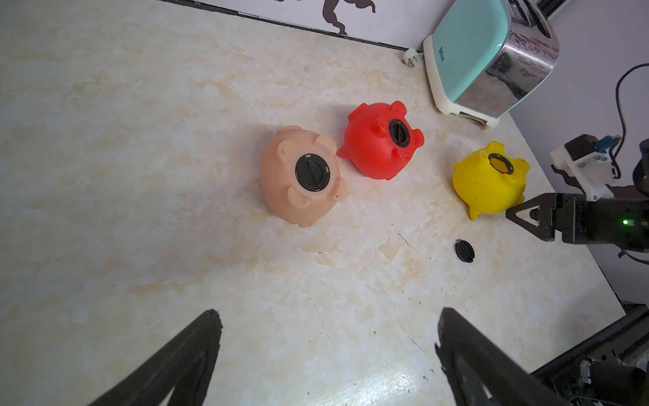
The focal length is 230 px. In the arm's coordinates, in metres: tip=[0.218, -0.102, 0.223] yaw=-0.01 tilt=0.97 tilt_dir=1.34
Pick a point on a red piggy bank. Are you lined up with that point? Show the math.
Red piggy bank: at (382, 141)
Spot straight below the gripper: (275, 319)
Gap right in the image ≈ 0.122 m
Gap up in the image ≈ 0.213 m
Image right, in the arm's axes = (cos(yaw), sin(yaw)) = (cos(-0.01), sin(-0.01)) = (1.000, -0.010)
Image up, in the arm's axes = (-sin(yaw), cos(yaw)) = (0.010, 1.000)
Move = gap right × image right + gap up × image up = 0.122 × (1.000, -0.010) + 0.213 × (0.010, 1.000) = (0.124, 0.212) m
Goal = tip + move = (0.218, -0.102) + (0.124, 0.212) = (0.342, 0.110) m
Distance to move = √(0.124² + 0.212²) = 0.246 m
Lined up (within 0.02 m)? 0.246 ≥ 0.02, so no
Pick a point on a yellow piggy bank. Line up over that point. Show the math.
Yellow piggy bank: at (487, 176)
Spot straight below the gripper: (275, 319)
Gap right in the image ≈ 0.334 m
Gap up in the image ≈ 0.203 m
Image right, in the arm's axes = (cos(yaw), sin(yaw)) = (cos(-0.01), sin(-0.01)) = (1.000, -0.010)
Image up, in the arm's axes = (-sin(yaw), cos(yaw)) = (0.010, 1.000)
Move = gap right × image right + gap up × image up = 0.334 × (1.000, -0.010) + 0.203 × (0.010, 1.000) = (0.336, 0.200) m
Goal = tip + move = (0.218, -0.102) + (0.336, 0.200) = (0.554, 0.098) m
Distance to move = √(0.336² + 0.200²) = 0.391 m
Already lined up (within 0.02 m)? 0.391 ≥ 0.02, so no
